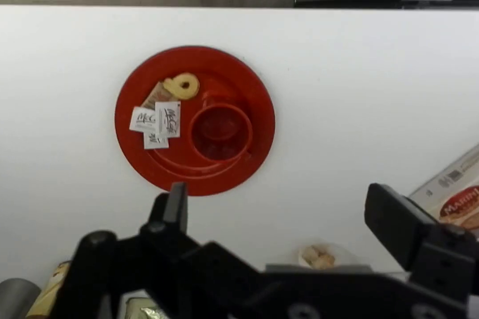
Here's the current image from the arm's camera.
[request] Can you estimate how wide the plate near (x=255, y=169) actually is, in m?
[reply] Something like 0.260 m.
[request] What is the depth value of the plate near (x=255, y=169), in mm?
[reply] 542 mm.
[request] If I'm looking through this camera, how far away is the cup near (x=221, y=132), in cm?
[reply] Depth: 52.9 cm.
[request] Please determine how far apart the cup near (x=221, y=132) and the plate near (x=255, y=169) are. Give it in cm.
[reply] Close to 8.3 cm.
